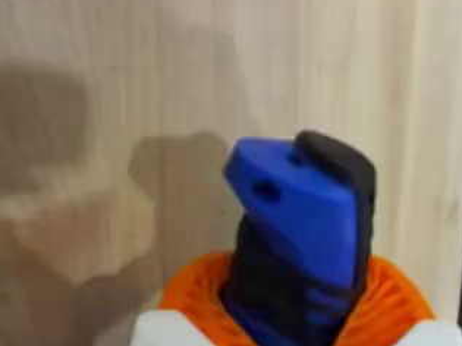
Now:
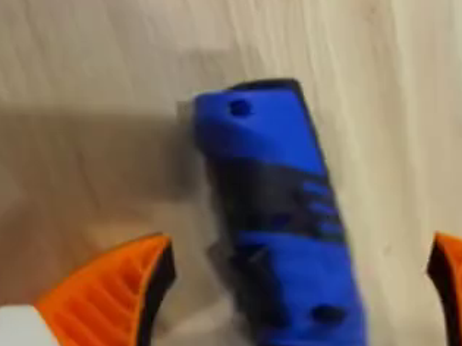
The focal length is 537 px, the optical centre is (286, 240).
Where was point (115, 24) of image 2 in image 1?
[217, 59]
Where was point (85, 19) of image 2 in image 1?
[198, 50]
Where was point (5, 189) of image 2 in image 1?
[99, 175]
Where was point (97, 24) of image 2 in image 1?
[205, 56]
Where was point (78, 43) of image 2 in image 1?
[187, 68]
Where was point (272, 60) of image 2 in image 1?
[318, 118]
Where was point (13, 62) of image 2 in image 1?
[137, 71]
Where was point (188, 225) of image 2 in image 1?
[225, 239]
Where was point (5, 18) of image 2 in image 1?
[141, 34]
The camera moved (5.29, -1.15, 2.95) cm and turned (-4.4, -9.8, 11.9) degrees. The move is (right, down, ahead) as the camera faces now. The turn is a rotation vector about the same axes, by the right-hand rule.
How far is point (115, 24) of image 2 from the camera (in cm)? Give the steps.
In image 1: (217, 59)
Lens distortion: small
Without the rotation = (217, 59) rotated by (4.4, 9.8, -11.9) degrees = (267, 24)
Parallax in x = 267 - 115 = 152 px
Pixels from centre = 267 - 286 = -19 px
Depth = (focal length * move right - pixels from centre * move ahead) / parallax = (537 * 5.29 - (-19) * 2.95) / 152 = (2840.73 - (-56.05)) / 152 = 2896.78 / 152 = 19.1 cm
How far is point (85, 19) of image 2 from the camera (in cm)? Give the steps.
In image 1: (198, 50)
Lens distortion: small
Without the rotation = (198, 50) rotated by (4.4, 9.8, -11.9) degrees = (247, 20)
Parallax in x = 247 - 85 = 162 px
Pixels from centre = 247 - 286 = -39 px
Depth = (focal length * move right - pixels from centre * move ahead) / parallax = (537 * 5.29 - (-39) * 2.95) / 162 = (2840.73 - (-115.05)) / 162 = 2955.78 / 162 = 18.2 cm
